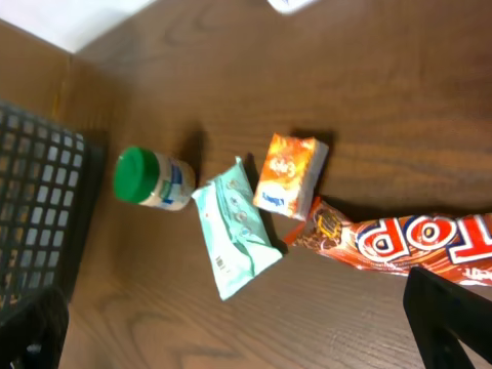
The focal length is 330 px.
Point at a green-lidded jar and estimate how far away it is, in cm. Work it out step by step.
Location: (154, 177)
Edges: (147, 205), (160, 155)
Size in the image = √((160 - 147)² + (205 - 155)²) = 52 px
Actual size ≈ 6.1 cm
Distance from the camera = focal length × actual size / size in the image = 330 × 6.1 / 52 = 38.7 cm
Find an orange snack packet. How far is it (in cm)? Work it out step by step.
Location: (295, 154)
Edges: (278, 212), (301, 139)
Size in the image = √((301 - 278)² + (212 - 139)²) = 77 px
Actual size ≈ 6.7 cm
Distance from the camera = focal length × actual size / size in the image = 330 × 6.7 / 77 = 28.7 cm
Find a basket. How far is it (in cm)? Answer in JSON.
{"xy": [3, 172], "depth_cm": 49.6}
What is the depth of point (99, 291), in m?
0.536
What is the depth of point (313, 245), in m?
0.273
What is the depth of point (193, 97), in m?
0.469
